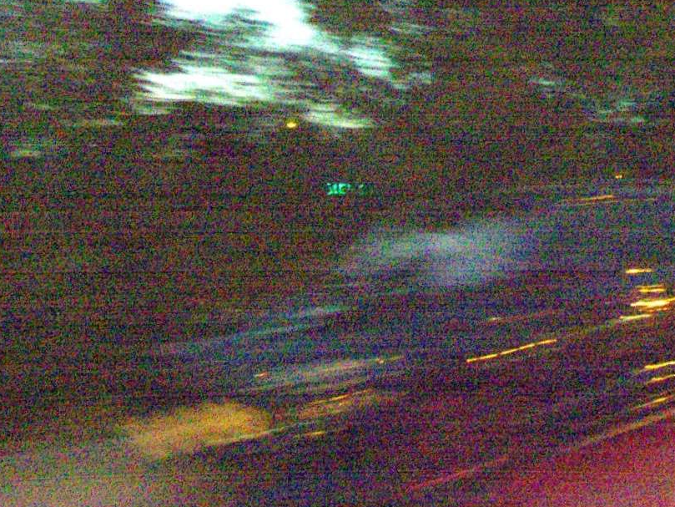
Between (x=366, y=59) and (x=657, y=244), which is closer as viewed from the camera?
(x=657, y=244)

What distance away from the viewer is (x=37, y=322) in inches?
291

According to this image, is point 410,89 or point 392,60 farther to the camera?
point 410,89

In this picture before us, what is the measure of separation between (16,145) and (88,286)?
1321 millimetres

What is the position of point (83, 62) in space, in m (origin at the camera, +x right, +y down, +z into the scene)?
(-2.13, -1.57, 7.17)

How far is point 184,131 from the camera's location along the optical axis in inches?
340

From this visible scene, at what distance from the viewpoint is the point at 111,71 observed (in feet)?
23.0

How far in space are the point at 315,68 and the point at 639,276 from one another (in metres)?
6.06

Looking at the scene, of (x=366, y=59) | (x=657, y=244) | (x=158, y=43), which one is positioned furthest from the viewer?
(x=366, y=59)

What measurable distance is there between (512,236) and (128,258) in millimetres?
4722

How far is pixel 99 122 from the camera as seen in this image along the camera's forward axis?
298 inches

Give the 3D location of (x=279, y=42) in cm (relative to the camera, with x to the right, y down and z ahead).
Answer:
(-79, -280, 1132)

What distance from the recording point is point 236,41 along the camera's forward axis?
10.7 metres

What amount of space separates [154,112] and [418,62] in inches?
108

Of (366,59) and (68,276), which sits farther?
(366,59)

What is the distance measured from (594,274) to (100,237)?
4492 millimetres

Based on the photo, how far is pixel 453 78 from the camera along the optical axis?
26.1 ft

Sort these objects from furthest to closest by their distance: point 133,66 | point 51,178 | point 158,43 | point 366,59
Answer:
1. point 366,59
2. point 133,66
3. point 158,43
4. point 51,178

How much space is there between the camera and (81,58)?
7.03 meters

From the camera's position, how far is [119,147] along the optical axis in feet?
24.5

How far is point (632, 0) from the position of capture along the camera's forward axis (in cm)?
1143

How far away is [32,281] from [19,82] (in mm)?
1792

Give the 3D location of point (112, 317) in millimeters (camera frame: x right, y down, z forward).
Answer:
(-1958, 522, 7614)
